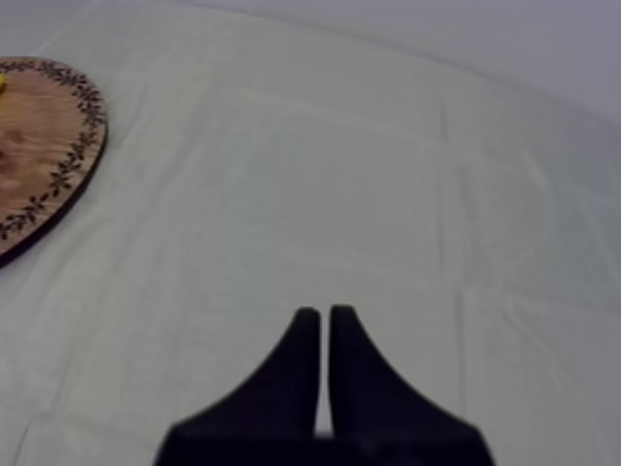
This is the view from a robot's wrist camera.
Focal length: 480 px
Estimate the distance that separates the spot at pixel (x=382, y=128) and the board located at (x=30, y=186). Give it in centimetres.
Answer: 33.4
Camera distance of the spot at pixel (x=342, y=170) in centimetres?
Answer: 41.8
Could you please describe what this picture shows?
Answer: A dark gripper points over a creased, pale cloth-like surface, with part of a round wooden board with a dark leafy border at the left edge.
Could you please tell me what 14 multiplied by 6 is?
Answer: 14 multiplied by 6 is 84.
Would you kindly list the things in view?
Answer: Patterned round board, pale cloth, dark gripper fingers, partly visible yellow and reddish items
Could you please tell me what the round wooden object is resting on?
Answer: It is resting on the pale, creased cloth.
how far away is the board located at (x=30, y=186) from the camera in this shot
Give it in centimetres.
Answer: 34.3
